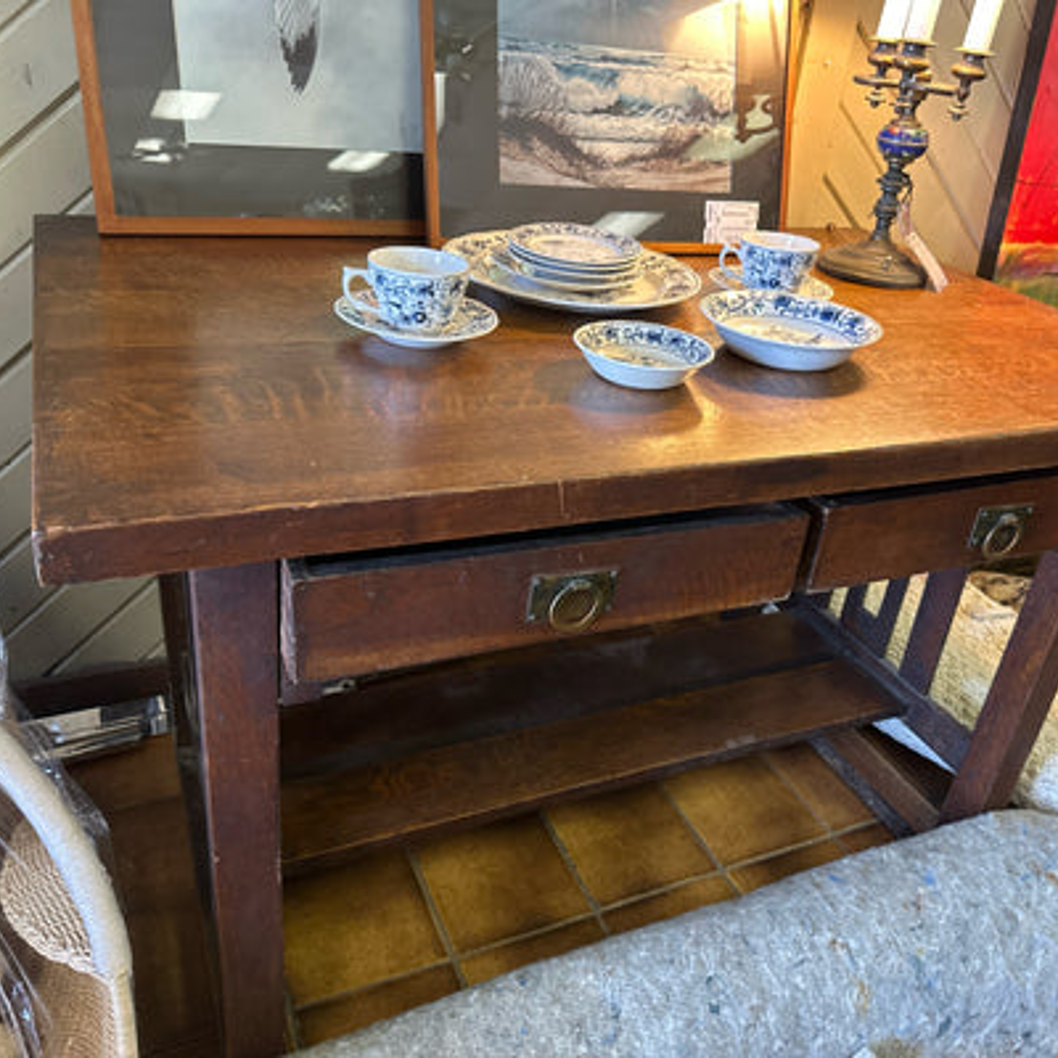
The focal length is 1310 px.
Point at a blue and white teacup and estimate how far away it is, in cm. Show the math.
Pixel: (413, 286)
Opposite edges: (342, 273), (461, 294)
Apparent size = √((461 - 342)² + (294 - 273)²) = 121 px
True size ≈ 11.7 cm
Depth = focal length · true size / apparent size = 1310 · 11.7 / 121 = 126.7 cm
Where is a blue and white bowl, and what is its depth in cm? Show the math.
Pixel: (789, 329)
Opposite edges: (704, 313), (876, 339)
Apparent size = √((876 - 704)² + (339 - 313)²) = 174 px
True size ≈ 18.9 cm
Depth = focal length · true size / apparent size = 1310 · 18.9 / 174 = 142.3 cm
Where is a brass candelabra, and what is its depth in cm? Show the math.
Pixel: (900, 152)
Opposite edges: (868, 284), (929, 40)
Apparent size = √((929 - 868)² + (284 - 40)²) = 252 px
True size ≈ 32.3 cm
Depth = focal length · true size / apparent size = 1310 · 32.3 / 252 = 167.9 cm
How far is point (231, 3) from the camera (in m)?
1.477
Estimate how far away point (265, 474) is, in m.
1.069
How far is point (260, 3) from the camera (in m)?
1.489
